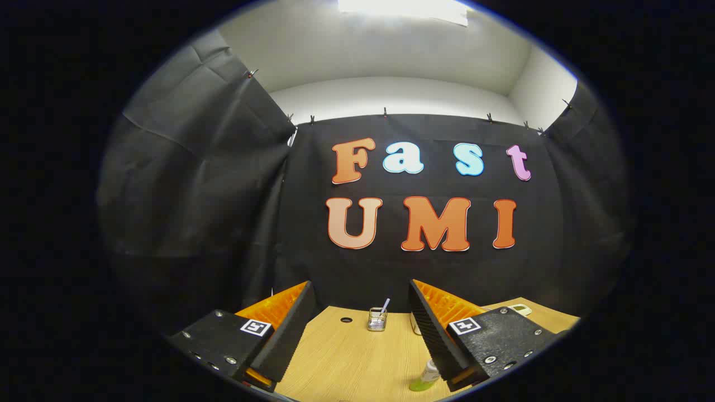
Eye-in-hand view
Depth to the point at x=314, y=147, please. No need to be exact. 112 cm
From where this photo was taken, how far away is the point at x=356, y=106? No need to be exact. 146 cm
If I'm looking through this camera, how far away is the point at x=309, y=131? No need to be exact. 118 cm
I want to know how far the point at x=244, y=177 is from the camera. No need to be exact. 76 cm
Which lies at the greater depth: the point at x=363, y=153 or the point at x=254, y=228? the point at x=363, y=153
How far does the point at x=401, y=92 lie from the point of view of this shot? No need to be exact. 145 cm
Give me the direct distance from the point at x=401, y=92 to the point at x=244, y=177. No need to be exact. 166 cm
